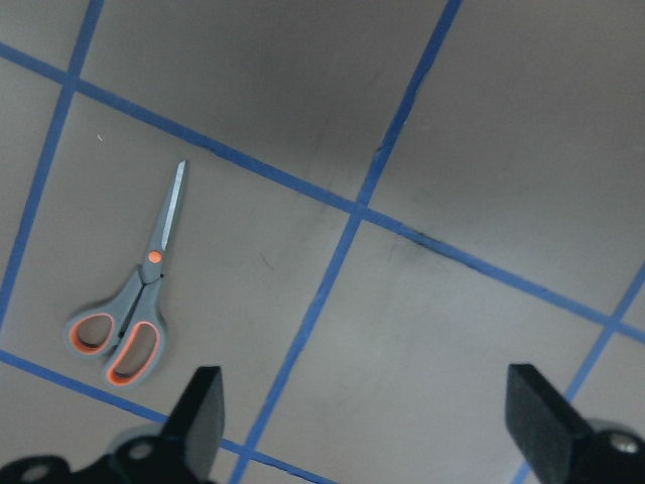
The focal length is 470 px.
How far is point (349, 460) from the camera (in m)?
0.398
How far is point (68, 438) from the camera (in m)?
0.398
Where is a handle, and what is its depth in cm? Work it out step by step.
Location: (137, 353)
Endpoints: (128, 328), (164, 346)
Apparent size = √((164 − 128)² + (346 − 328)²) = 40 px
Actual size ≈ 3.1 cm
Depth = focal length × actual size / apparent size = 470 × 3.1 / 40 = 36.4 cm
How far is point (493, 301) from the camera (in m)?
0.377
